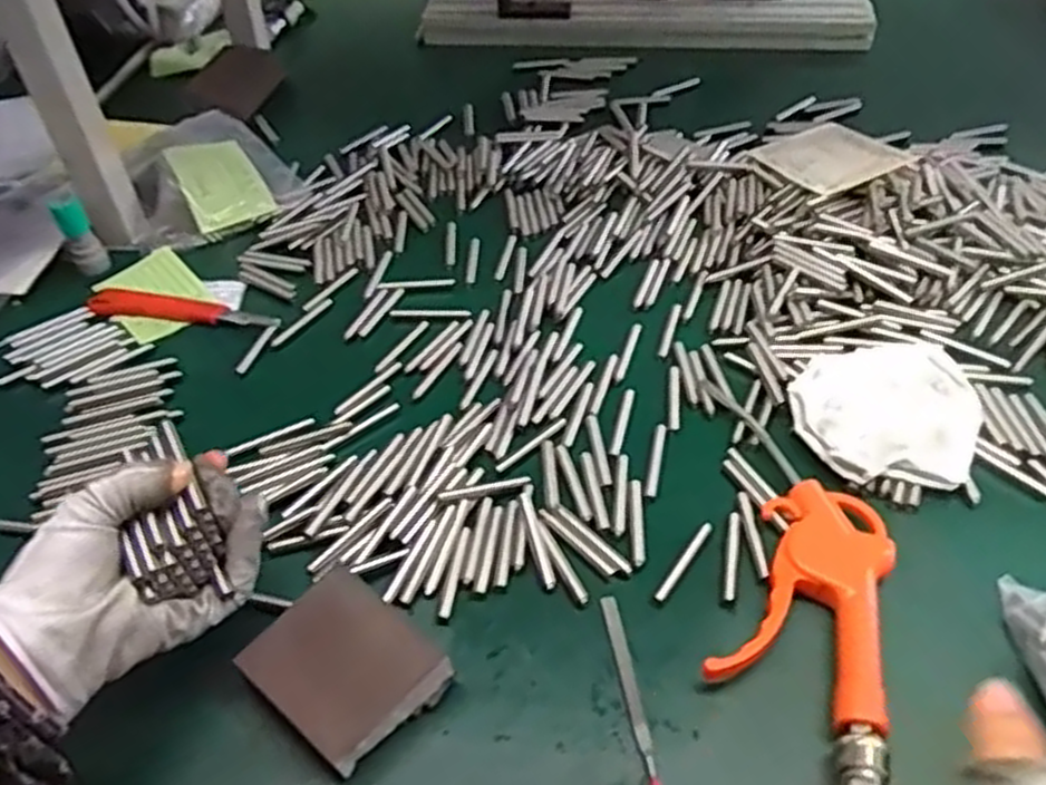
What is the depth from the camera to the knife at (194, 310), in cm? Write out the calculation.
Opposite edges: (86, 301), (278, 318)
Physical size across the view ≈ 14.1 cm
Size in the image = √((278 − 86)² + (318 − 301)²) = 193 px
Focal length ≈ 860 px
Distance from the camera = focal length × physical size ÷ size in the image = 860 × 14.1 ÷ 193 = 62.8 cm
